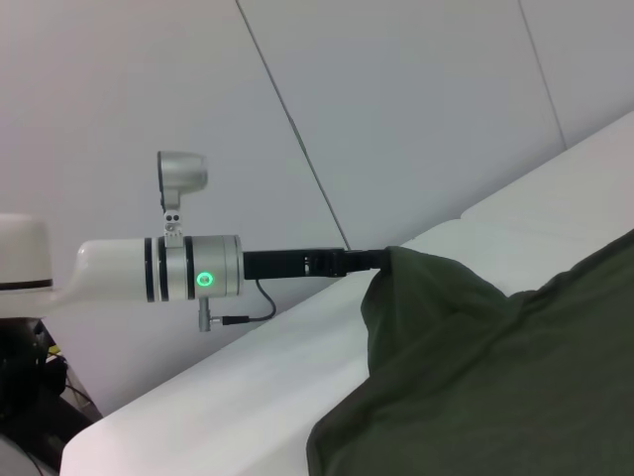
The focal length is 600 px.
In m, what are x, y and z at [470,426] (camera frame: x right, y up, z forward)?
(0.106, -0.134, 0.434)

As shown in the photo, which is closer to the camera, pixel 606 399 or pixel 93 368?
pixel 606 399

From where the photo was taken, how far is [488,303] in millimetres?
556

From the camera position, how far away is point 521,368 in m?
0.466

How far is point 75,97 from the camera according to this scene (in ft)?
2.314

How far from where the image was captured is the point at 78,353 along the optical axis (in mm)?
768

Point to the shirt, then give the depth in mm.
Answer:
(475, 377), 480 mm

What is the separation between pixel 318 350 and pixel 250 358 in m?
0.106

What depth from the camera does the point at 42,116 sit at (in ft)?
2.287

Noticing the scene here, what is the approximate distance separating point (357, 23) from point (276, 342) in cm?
43.0

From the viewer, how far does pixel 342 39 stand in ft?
2.616

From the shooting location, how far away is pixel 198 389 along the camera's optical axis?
28.08 inches

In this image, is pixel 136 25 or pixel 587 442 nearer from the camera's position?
pixel 587 442

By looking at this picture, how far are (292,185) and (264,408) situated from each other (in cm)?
32.3

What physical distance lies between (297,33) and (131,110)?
23.2cm

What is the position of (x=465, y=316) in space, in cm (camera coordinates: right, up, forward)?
(13.2, -7.1, 55.8)

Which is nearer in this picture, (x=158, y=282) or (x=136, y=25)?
(x=158, y=282)

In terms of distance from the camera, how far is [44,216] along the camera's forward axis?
71.7cm
